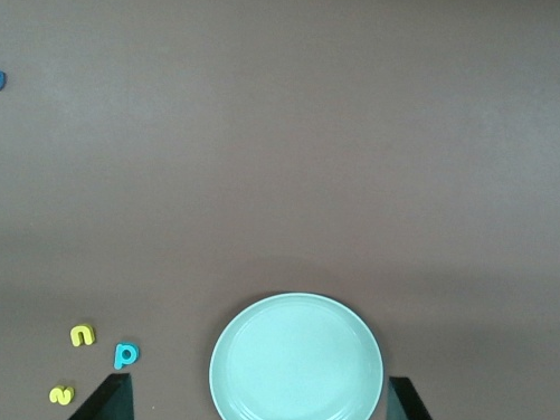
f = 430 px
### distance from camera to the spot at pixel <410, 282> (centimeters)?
Around 49.8 centimeters

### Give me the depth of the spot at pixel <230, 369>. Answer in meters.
Around 0.501 meters

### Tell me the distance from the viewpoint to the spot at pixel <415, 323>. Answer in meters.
Around 0.502 meters

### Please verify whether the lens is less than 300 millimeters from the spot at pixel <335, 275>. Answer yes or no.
No

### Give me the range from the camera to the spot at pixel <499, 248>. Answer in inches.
Around 19.4 inches

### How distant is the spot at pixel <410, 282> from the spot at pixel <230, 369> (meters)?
Around 0.234 meters

